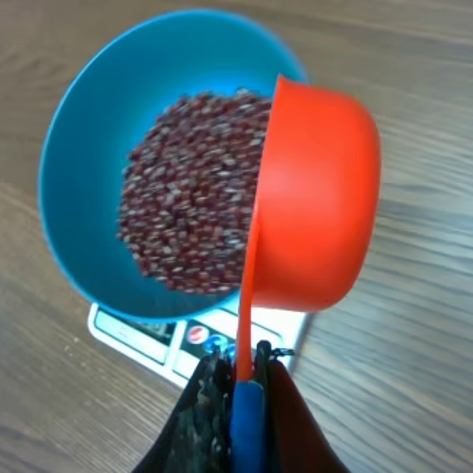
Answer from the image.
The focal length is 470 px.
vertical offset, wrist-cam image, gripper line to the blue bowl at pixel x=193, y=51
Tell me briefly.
Move 4.0 centimetres up.
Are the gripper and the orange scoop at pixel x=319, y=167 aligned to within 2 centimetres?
No
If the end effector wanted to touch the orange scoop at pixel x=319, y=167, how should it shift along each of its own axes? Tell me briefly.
Go 1.4 centimetres right, 3.6 centimetres up and 2.8 centimetres forward.
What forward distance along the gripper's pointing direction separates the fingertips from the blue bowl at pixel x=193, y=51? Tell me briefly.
The blue bowl at pixel x=193, y=51 is 22.5 centimetres ahead.
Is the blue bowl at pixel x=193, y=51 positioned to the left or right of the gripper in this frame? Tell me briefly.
Looks like left.
